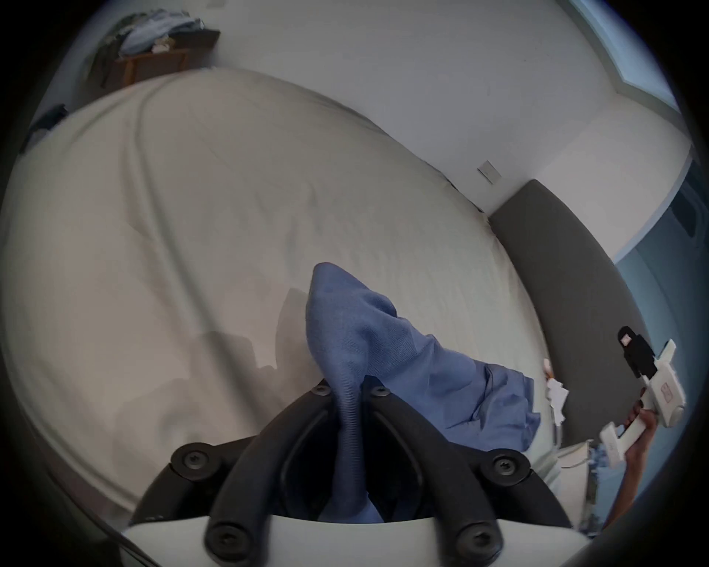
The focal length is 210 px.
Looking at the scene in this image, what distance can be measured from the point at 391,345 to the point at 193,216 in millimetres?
229

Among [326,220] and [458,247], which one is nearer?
[326,220]

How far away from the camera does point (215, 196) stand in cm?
20.1

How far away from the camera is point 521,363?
0.43m

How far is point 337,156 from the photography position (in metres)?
0.43

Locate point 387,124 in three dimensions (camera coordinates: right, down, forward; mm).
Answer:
(188, -931, 978)

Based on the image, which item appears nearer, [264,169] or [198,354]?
[198,354]

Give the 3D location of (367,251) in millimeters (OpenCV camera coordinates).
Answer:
(19, -47, 296)

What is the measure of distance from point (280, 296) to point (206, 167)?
0.22 m

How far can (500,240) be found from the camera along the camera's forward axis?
1135 mm

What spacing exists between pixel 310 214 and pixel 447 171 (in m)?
1.27

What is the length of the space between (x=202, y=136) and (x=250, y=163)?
0.405 ft

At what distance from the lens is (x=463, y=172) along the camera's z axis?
44.59 inches

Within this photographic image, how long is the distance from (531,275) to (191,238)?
1296mm

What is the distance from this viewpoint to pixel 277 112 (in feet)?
1.43

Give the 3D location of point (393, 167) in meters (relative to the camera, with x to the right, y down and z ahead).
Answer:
(0.128, -0.386, 0.618)

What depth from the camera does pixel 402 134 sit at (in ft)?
3.34

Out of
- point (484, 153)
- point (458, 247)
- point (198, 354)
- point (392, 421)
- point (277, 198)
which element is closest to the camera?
point (392, 421)

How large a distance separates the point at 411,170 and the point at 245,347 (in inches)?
32.99

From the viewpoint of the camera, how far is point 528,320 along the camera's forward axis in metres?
0.65

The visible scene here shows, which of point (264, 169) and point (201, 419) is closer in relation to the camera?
point (201, 419)

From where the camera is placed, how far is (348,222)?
1.013ft

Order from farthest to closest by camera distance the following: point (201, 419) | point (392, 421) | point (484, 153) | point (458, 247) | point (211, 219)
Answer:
point (484, 153) → point (458, 247) → point (211, 219) → point (201, 419) → point (392, 421)
